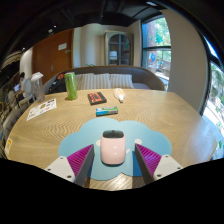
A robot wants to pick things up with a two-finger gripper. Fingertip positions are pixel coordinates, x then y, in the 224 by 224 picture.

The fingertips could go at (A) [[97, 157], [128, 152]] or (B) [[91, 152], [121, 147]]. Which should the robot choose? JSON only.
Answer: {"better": "A", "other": "finger_hits_object"}

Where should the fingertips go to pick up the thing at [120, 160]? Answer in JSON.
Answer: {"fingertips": [[97, 147], [129, 147]]}

